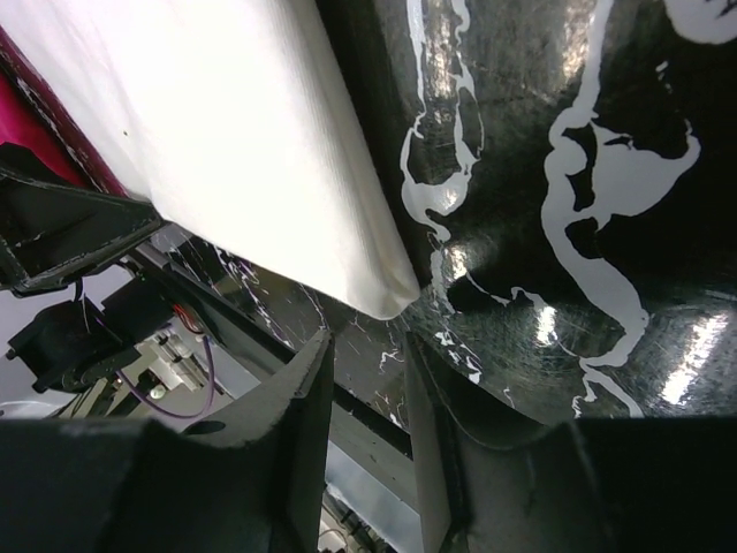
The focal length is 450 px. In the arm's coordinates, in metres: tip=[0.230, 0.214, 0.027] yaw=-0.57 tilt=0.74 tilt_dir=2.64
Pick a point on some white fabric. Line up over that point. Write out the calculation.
White fabric: at (213, 106)
Going straight down, the gripper lands at: (408, 301)
Offset right in the image ≈ -0.079 m
Offset up in the image ≈ 0.047 m
Image right, in the arm's axes = (cos(yaw), sin(yaw)) = (cos(-0.57), sin(-0.57)) = (0.842, -0.540)
Image up, in the arm's axes = (-sin(yaw), cos(yaw)) = (0.540, 0.842)
Move = offset right × image right + offset up × image up = -0.079 × (0.842, -0.540) + 0.047 × (0.540, 0.842) = (-0.041, 0.082) m
Goal = tip + move = (0.230, 0.214) + (-0.041, 0.082) = (0.189, 0.296) m
Distance to move = √((-0.041)² + 0.082²) = 0.092 m
Lined up before the move (within 0.02 m)? 0.092 ≥ 0.02, so no
